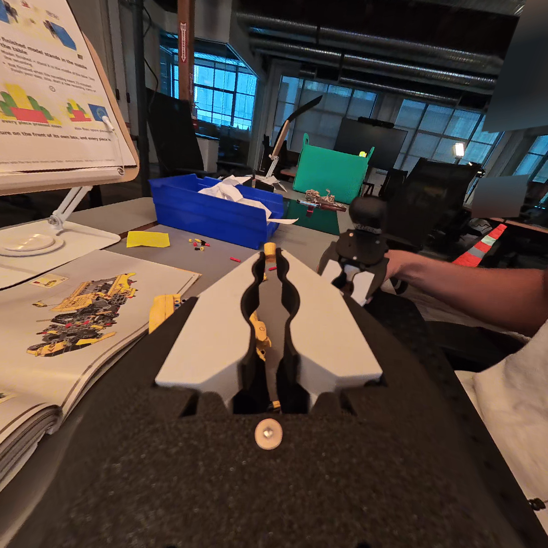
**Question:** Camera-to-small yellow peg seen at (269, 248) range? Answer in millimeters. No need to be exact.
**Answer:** 140

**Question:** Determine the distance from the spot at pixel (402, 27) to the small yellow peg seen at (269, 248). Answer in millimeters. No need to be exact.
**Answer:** 5731

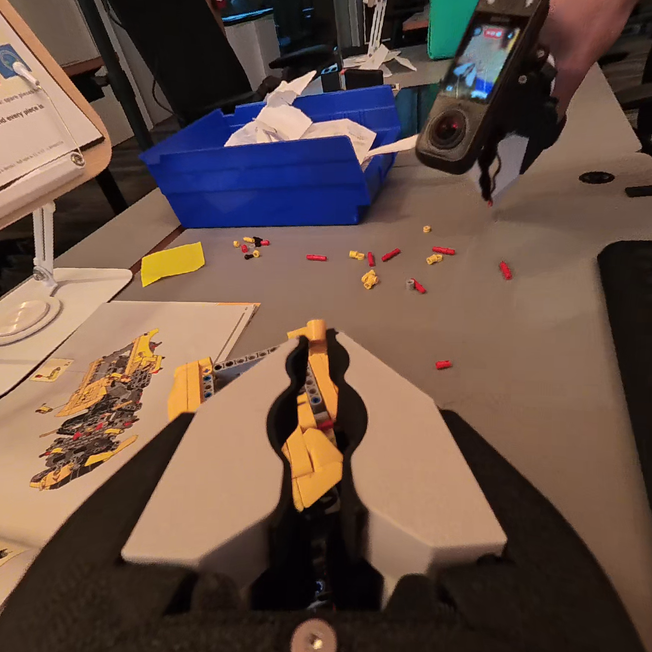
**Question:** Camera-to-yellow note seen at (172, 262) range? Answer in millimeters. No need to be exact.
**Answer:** 501

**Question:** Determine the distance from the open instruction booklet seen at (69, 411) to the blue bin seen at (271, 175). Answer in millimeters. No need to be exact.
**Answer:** 330

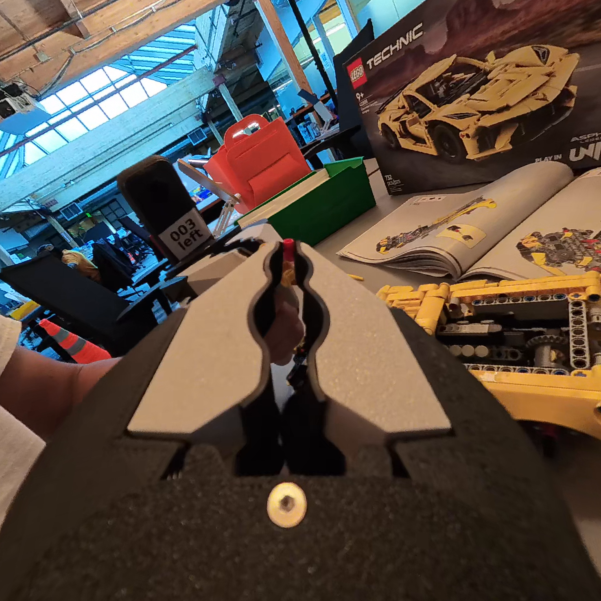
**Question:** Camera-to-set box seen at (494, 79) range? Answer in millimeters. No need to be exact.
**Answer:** 405

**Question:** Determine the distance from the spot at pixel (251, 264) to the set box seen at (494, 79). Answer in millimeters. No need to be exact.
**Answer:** 476

